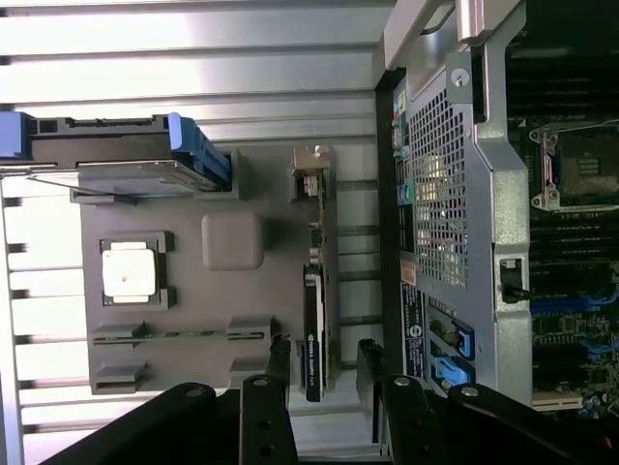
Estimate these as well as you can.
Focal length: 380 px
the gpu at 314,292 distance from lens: 25.5 centimeters.
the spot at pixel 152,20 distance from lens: 32.5 centimeters.
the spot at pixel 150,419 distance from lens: 8.5 centimeters.
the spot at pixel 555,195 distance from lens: 31.7 centimeters.
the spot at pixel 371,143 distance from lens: 33.3 centimeters.
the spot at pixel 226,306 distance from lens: 32.8 centimeters.
